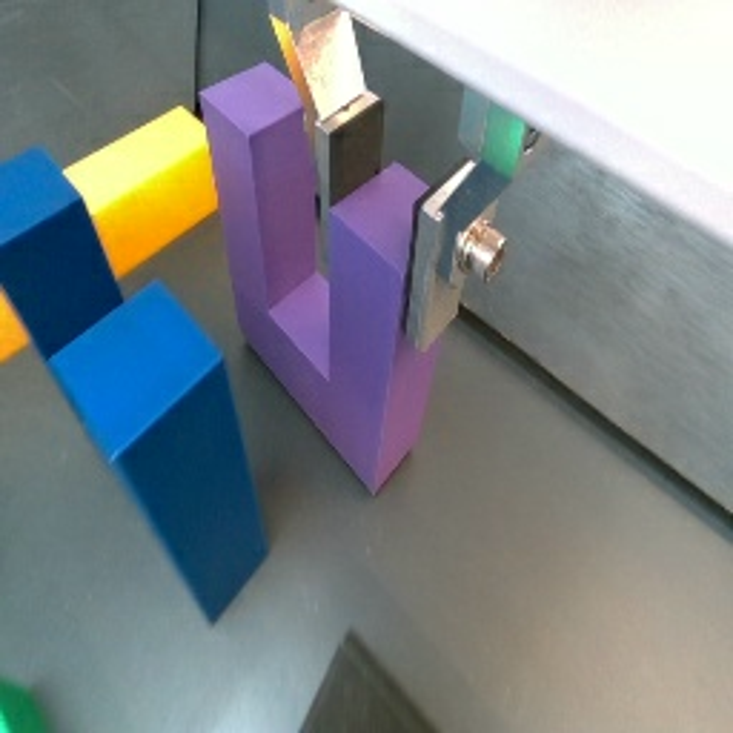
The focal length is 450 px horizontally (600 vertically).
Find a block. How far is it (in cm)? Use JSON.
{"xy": [150, 387], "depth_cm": 10.5}
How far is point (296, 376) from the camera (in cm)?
22.7
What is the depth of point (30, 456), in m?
0.20
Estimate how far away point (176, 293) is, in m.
0.26
